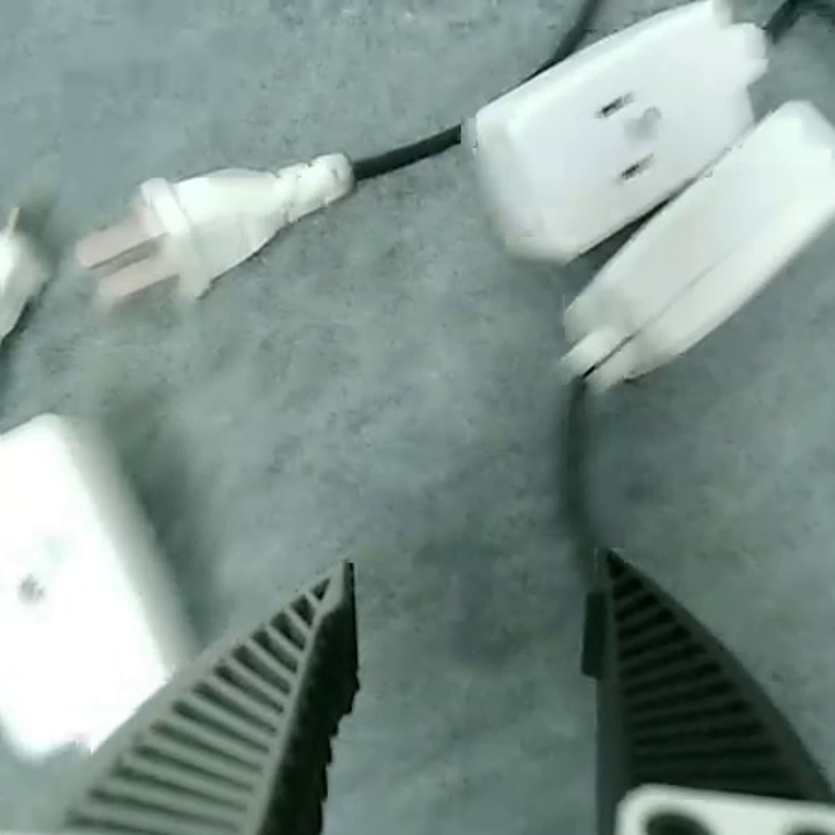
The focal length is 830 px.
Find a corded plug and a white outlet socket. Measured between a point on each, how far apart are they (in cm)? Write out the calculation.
Corded plug: at (215, 219), depth ≈ 15.8 cm
White outlet socket: at (28, 574), depth ≈ 13.7 cm
Difference in the image plane ≈ 6.9 cm
Depth difference = 15.8 − 13.7 = 2.1 cm
Distance = √(difference in the image plane² + depth difference²) = √(6.9² + 2.1²) = 7.2 cm
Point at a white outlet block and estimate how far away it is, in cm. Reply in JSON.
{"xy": [613, 123], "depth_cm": 15.2}
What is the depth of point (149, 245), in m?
0.159
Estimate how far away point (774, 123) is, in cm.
14.7
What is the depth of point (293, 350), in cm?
17.0
